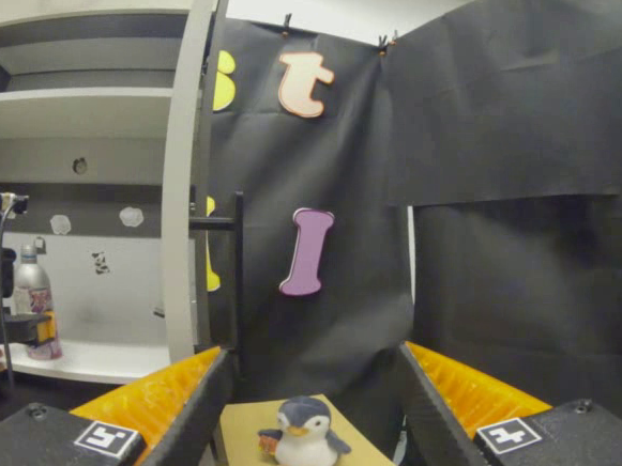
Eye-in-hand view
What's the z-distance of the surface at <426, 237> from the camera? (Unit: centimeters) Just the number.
96.4
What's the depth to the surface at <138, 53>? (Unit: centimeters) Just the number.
49.7
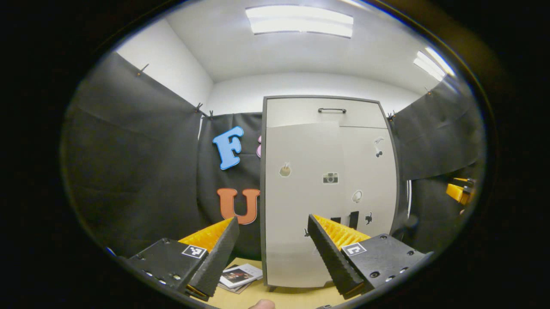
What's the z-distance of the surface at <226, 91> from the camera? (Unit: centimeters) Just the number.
175.5
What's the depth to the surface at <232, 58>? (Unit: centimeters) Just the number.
140.3
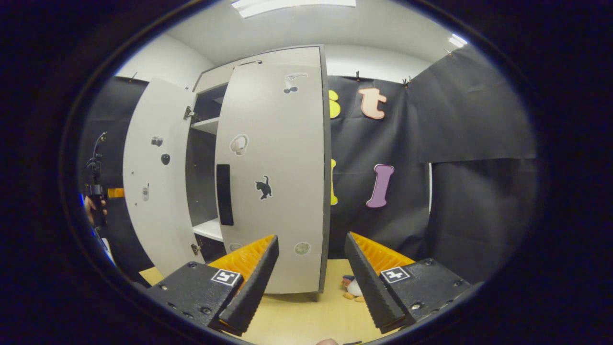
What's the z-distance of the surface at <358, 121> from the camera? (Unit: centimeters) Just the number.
80.0
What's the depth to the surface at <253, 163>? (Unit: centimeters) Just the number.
35.2
